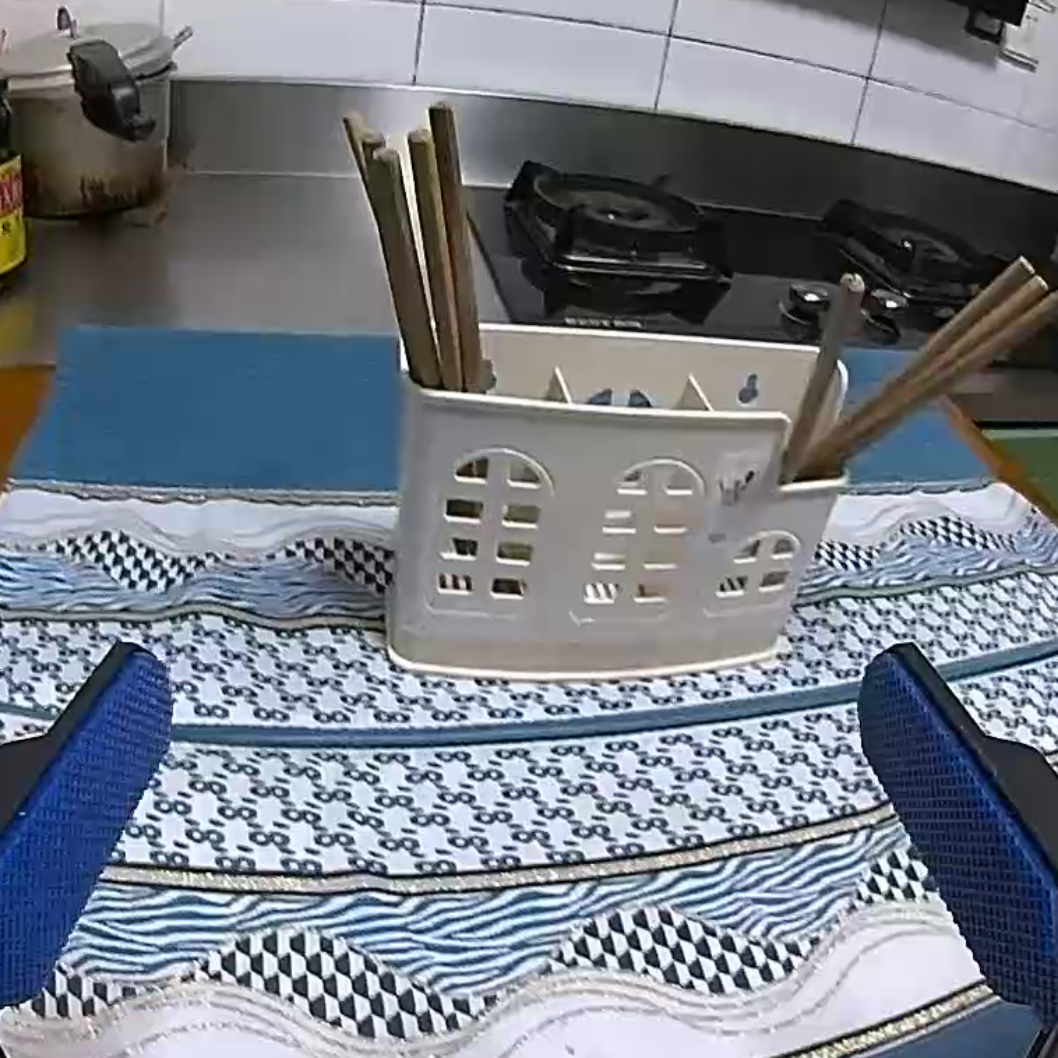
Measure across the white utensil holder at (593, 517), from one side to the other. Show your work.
Real size ≈ 15.4 cm
Edge pixels: (608, 675), (627, 334)
Apparent size = sqrt((627 - 608)^2 + (675 - 334)^2) = 342 px
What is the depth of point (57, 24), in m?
0.806
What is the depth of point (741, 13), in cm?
105.8
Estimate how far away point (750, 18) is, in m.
1.065
